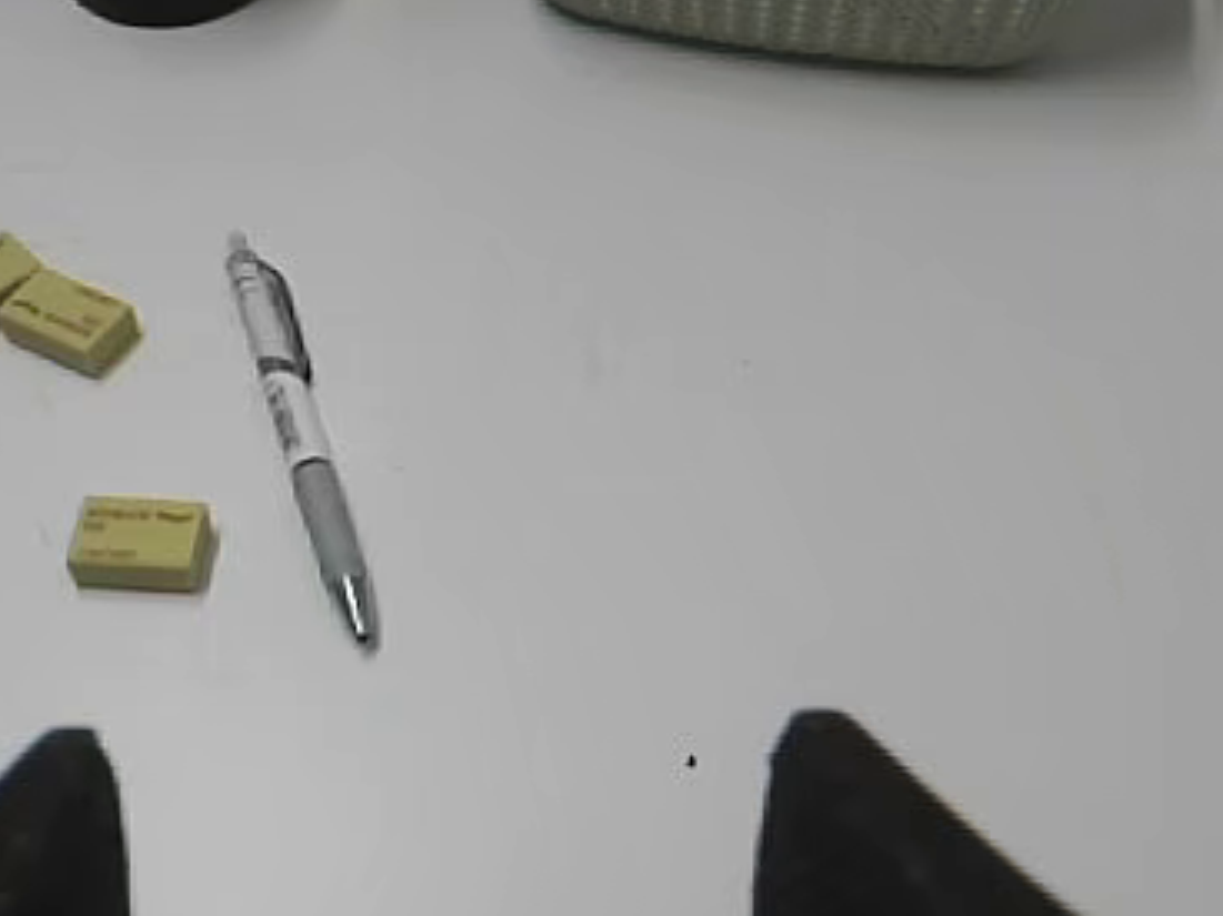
[request] In the real world, how wide is the eraser at (128, 541), in millimeters? Roughly is fine.
[reply] 21
